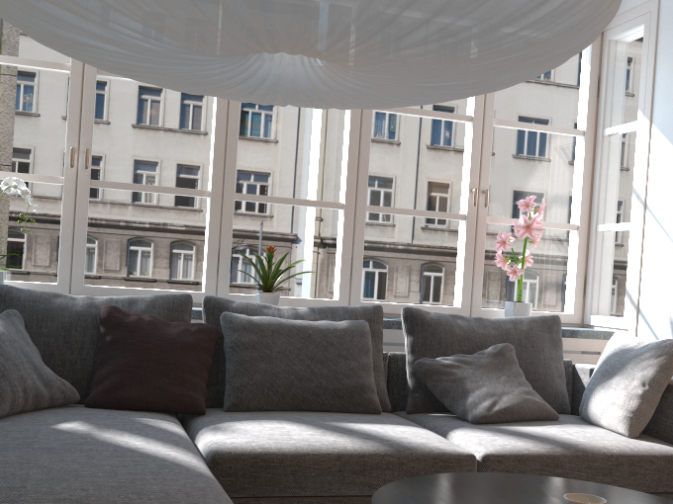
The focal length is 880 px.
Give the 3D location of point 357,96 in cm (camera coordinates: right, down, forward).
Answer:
(5, -39, 221)

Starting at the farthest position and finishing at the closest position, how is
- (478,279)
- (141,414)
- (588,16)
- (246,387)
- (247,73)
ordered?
(478,279), (246,387), (141,414), (247,73), (588,16)

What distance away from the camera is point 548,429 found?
348 cm

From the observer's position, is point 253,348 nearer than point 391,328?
Yes

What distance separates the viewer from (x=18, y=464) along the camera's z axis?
229 centimetres

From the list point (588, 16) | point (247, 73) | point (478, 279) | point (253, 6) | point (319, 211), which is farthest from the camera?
point (319, 211)

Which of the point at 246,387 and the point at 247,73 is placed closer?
the point at 247,73

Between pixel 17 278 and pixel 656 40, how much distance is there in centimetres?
5834

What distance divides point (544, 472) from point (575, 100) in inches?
2074

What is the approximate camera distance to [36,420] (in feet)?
9.72

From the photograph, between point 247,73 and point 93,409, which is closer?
point 247,73

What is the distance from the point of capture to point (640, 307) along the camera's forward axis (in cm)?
442

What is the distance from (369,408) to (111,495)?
66.2 inches

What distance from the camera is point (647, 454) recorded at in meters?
3.27

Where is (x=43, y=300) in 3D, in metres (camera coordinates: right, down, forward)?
(-1.18, 0.20, 3.53)

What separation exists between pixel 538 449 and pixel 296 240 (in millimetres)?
54667

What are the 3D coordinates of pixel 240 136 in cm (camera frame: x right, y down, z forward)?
(-638, -761, 5844)

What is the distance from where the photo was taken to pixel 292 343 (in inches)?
142

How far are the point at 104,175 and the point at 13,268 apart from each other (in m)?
8.59

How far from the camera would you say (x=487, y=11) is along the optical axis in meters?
1.63

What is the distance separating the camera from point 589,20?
5.93 ft

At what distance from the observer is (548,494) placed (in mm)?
2197

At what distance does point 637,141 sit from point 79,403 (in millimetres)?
3043
